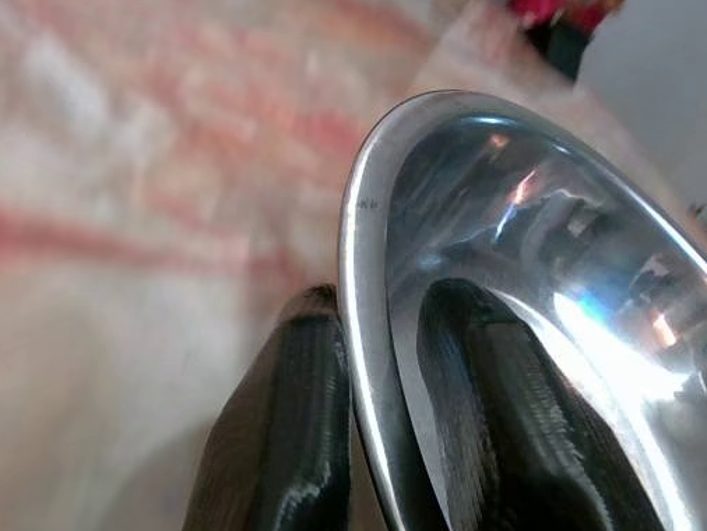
<question>Distance of the point at (377, 443) from the lens? Tell me briefly.</question>
<answer>Approximately 2.8 inches.</answer>
<question>which is deeper the point at (520, 176) or the point at (133, 154)
Tell me briefly.</question>
<answer>Looks like the point at (133, 154).</answer>
<question>Depth ordering question: the point at (0, 24) in front of the point at (73, 404) relative to the camera? (yes/no)</question>
<answer>No.</answer>
<question>For the point at (347, 315) and the point at (98, 11), whose distance to the camera is larger? Answer in a sentence.</question>
<answer>The point at (98, 11) is deeper.</answer>
